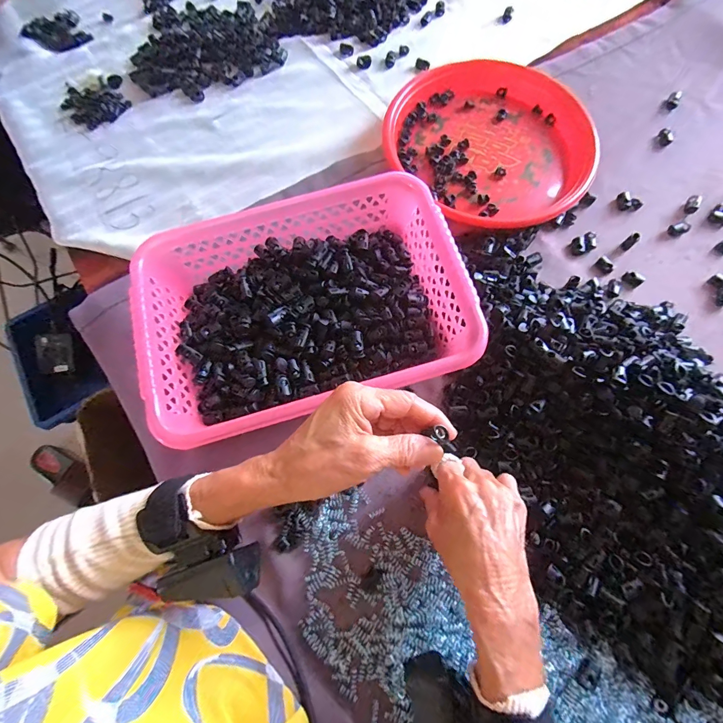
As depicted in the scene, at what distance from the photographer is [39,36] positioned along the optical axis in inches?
24.31

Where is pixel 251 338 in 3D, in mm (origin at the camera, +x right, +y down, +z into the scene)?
(-113, -24, 379)

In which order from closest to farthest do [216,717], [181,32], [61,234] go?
1. [216,717]
2. [61,234]
3. [181,32]

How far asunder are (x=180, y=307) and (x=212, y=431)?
163 mm

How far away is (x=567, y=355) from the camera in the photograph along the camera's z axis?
339 mm

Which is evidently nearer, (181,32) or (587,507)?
(587,507)

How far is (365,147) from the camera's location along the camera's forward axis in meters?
0.497

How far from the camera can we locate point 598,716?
0.953 feet

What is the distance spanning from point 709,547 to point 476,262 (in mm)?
325

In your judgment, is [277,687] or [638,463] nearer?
[277,687]

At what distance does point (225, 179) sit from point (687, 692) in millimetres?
691

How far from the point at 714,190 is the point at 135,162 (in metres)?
0.738

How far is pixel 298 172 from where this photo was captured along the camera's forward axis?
1.590 feet

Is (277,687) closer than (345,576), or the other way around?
(277,687)

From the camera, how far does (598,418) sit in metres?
0.331

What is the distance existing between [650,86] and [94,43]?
0.831m

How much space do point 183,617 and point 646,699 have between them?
374mm

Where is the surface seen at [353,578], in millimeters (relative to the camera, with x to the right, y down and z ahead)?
(-7, 199, 338)

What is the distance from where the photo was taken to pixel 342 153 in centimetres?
49.5

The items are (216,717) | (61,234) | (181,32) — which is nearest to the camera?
(216,717)

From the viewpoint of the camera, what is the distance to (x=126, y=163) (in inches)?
19.50

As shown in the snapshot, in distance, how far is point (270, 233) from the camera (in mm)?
394

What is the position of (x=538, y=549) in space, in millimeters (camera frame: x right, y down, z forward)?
(159, 170, 333)
